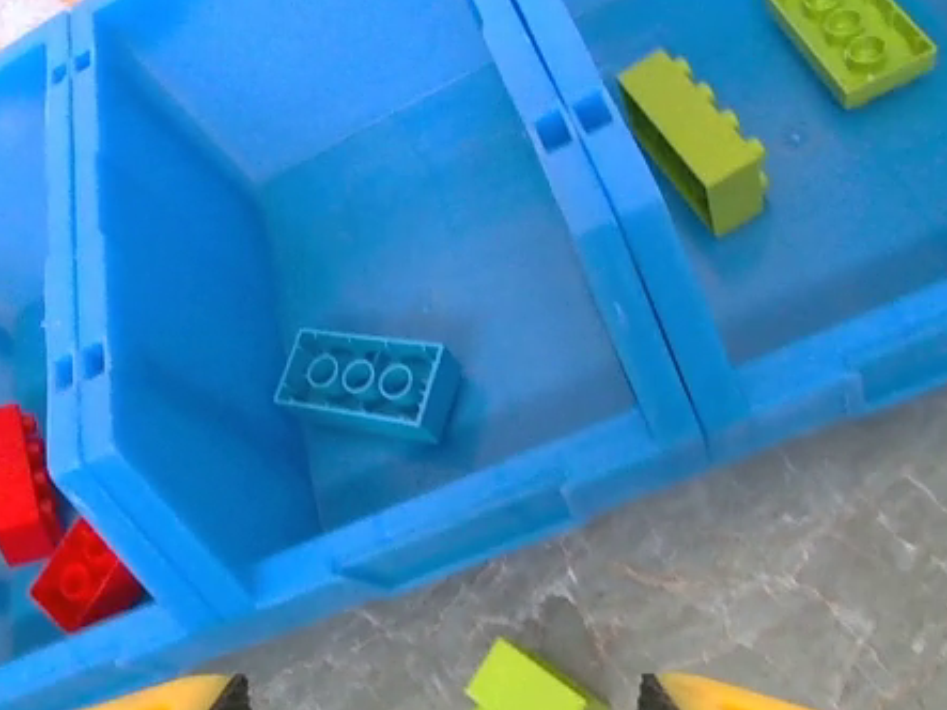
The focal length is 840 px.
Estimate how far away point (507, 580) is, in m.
0.28
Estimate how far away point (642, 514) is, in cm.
27.6
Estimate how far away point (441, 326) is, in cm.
33.1
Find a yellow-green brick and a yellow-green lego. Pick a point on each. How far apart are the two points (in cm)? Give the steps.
Yellow-green brick: pixel (695, 142), depth ≈ 28.2 cm
Yellow-green lego: pixel (866, 50), depth ≈ 29.9 cm
Difference across the image ≈ 7.8 cm
Depth difference = 29.9 - 28.2 = 1.7 cm
Straight-line distance = sqrt(difference across the image^2 + depth difference^2) = sqrt(7.8^2 + 1.7^2) = 8.0 cm
